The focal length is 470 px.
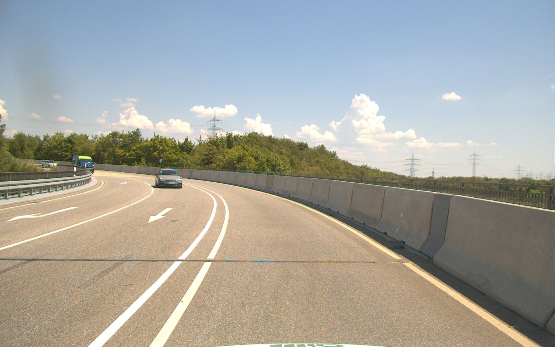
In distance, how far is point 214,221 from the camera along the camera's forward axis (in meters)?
14.4

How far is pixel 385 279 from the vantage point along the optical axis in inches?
279

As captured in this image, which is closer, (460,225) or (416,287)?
(416,287)

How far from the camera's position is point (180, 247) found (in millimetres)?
9441

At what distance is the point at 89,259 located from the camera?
817 cm

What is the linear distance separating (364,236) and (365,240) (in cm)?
79

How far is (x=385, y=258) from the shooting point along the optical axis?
28.6 feet

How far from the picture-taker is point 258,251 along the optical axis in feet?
30.4

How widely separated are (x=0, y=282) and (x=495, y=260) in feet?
22.3

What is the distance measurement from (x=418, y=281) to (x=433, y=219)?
2.56m

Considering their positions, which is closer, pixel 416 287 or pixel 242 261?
pixel 416 287

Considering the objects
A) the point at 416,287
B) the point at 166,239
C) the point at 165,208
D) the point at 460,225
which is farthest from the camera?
the point at 165,208

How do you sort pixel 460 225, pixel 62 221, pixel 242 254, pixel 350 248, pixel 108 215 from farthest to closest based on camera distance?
1. pixel 108 215
2. pixel 62 221
3. pixel 350 248
4. pixel 242 254
5. pixel 460 225

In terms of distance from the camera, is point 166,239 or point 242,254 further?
point 166,239

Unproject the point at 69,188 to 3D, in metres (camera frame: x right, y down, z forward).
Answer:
(-12.87, 1.04, 28.30)

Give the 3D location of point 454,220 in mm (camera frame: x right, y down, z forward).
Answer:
(3000, 825, 8111)

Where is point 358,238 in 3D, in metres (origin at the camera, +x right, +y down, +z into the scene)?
(1.84, 1.56, 11.25)

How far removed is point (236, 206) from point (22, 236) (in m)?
10.8

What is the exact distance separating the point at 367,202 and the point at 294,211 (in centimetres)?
517

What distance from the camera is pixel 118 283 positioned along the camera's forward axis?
6374 mm

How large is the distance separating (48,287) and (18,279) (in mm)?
762

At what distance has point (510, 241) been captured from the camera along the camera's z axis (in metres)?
6.13

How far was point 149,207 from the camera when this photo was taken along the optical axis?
18586 millimetres
